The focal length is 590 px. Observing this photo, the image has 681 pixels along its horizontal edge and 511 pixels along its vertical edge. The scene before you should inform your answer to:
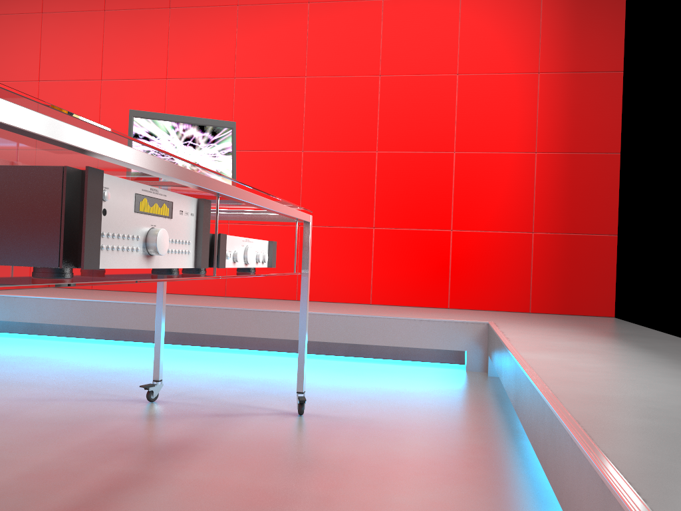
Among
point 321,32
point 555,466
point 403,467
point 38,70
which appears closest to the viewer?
point 555,466

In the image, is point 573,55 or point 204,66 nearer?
point 573,55

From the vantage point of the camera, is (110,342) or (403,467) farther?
(110,342)

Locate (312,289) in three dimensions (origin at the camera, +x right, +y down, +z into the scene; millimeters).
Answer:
(-188, 223, 3917)

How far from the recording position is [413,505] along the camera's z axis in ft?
4.19

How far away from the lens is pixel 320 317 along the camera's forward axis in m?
3.09

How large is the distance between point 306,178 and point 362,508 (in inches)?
114

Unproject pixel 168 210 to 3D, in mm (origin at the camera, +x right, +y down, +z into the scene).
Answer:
(-313, -82, 1072)

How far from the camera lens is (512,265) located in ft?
12.1

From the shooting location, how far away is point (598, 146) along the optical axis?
3.62 metres

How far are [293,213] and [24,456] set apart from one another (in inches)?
37.6

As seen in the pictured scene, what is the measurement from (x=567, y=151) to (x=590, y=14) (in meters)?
0.86

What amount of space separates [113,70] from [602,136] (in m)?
3.33

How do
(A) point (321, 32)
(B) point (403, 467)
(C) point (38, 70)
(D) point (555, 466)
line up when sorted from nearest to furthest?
1. (D) point (555, 466)
2. (B) point (403, 467)
3. (A) point (321, 32)
4. (C) point (38, 70)

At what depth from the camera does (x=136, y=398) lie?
212cm

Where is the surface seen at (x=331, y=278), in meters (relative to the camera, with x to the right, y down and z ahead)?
(-0.06, 0.15, 3.89)

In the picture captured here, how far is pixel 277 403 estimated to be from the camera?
213 cm

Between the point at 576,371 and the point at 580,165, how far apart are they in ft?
7.77

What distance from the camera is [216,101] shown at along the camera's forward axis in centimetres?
406

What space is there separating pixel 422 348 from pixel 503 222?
105 cm

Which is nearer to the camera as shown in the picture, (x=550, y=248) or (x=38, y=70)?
(x=550, y=248)

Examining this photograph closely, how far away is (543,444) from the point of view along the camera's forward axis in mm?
1258

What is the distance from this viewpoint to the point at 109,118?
165 inches
